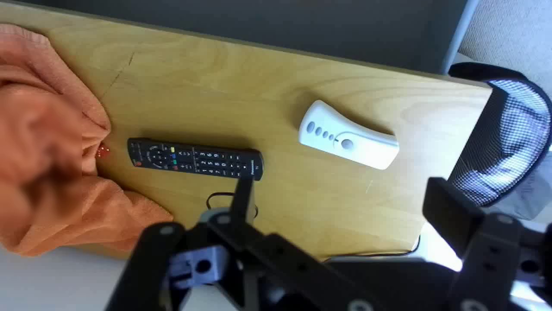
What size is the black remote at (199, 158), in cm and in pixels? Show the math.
Real size ≈ 21.3 cm
Edges: (128, 151), (263, 166)
Size in the image = √((263 - 128)² + (166 - 151)²) = 136 px
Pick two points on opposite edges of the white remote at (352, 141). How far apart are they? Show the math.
Real size ≈ 13.0 cm
Edges: (303, 118), (392, 161)
Size in the image = √((392 - 303)² + (161 - 118)²) = 99 px
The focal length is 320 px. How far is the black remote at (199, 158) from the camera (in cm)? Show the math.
Depth = focal length · real size / size in the image = 320 · 21.3 / 136 = 50.1 cm
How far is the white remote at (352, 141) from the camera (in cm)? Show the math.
Depth = focal length · real size / size in the image = 320 · 13.0 / 99 = 42.0 cm
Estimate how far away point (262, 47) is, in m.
0.402
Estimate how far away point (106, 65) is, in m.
0.449
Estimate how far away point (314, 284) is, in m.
0.076
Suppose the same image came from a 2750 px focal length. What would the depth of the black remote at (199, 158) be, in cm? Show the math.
Depth = focal length · real size / size in the image = 2750 · 21.3 / 136 = 430.7 cm
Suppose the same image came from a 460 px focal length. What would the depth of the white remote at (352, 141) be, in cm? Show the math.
Depth = focal length · real size / size in the image = 460 · 13.0 / 99 = 60.4 cm
